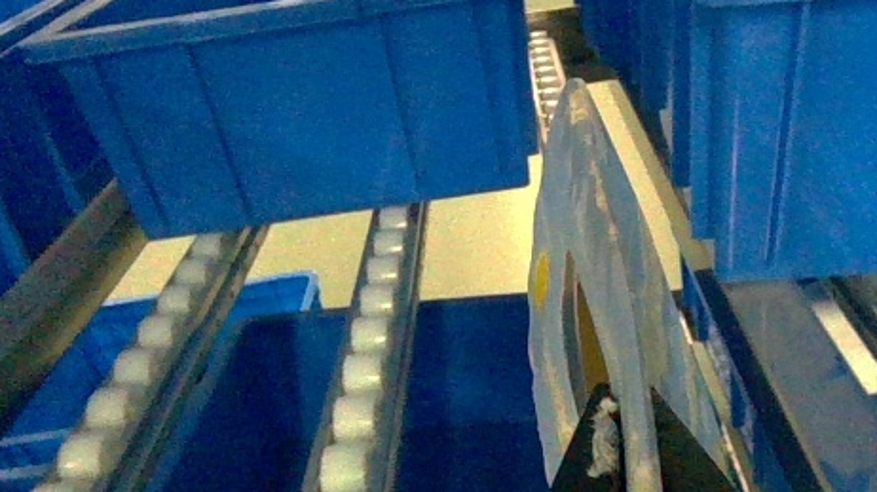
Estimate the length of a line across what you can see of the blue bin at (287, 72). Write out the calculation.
Real span ≈ 29.5 cm
Edge pixels: (81, 103), (524, 37)
Span in the image = √((524 − 81)² + (103 − 37)²) = 448 px
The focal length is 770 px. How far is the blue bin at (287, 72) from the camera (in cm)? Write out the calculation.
Distance = focal length × real span / span in the image = 770 × 29.5 / 448 = 50.7 cm
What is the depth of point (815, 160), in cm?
36.4
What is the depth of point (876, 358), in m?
0.413
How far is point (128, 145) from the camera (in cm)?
53.4
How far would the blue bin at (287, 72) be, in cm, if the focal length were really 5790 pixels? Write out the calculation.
Distance = focal length × real span / span in the image = 5790 × 29.5 / 448 = 381.3 cm
